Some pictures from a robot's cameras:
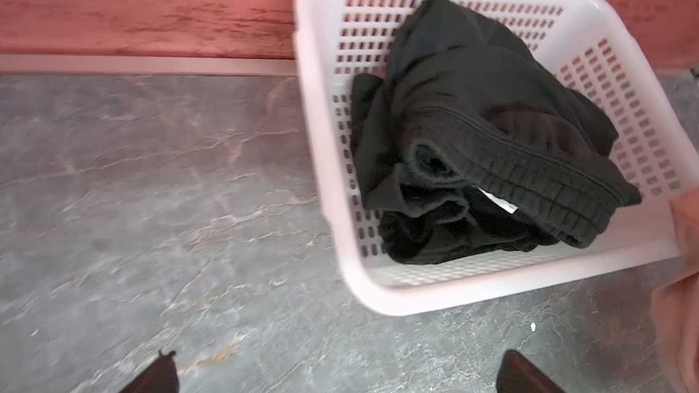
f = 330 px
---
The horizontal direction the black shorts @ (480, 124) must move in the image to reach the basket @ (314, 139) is left.
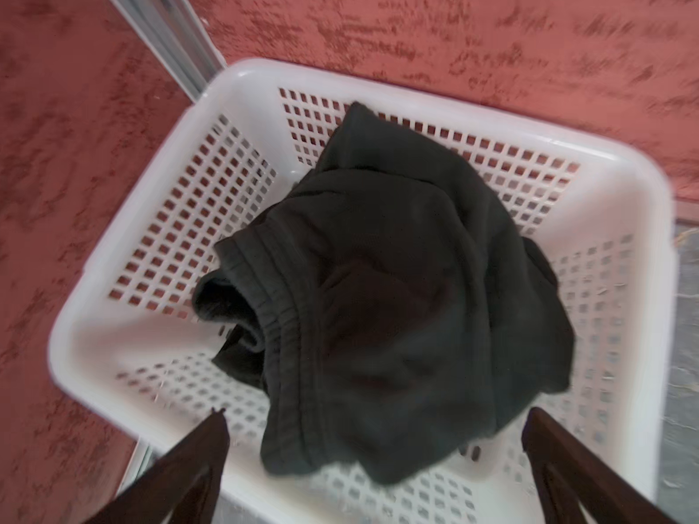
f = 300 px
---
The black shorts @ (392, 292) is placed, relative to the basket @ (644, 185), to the left in this shot.
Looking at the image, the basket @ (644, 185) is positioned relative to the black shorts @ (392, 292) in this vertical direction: up.
